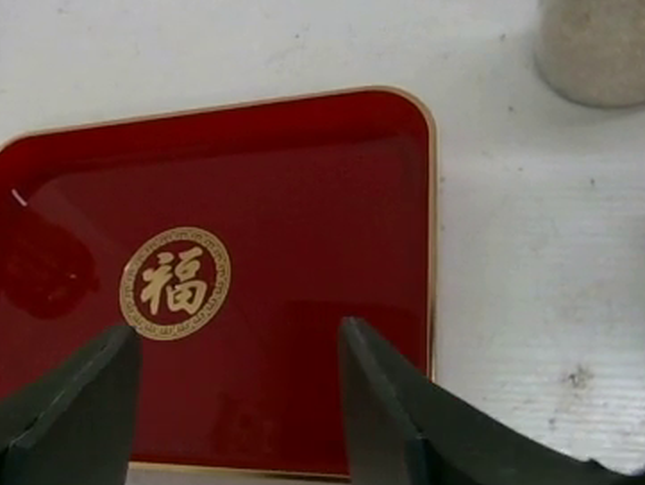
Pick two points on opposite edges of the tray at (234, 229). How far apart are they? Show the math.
Physical size ~ 16.3 cm
Edges: (163, 464), (185, 114)
Apparent size = sqrt((185 - 163)**2 + (464 - 114)**2) = 351 px
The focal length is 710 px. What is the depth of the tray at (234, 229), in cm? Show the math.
Distance from the camera = focal length * physical size / apparent size = 710 * 16.3 / 351 = 33.0 cm
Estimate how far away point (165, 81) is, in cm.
38.4
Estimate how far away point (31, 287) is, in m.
0.348
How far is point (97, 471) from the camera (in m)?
0.109
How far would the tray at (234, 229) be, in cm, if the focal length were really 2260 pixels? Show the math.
Distance from the camera = focal length * physical size / apparent size = 2260 * 16.3 / 351 = 105.0 cm
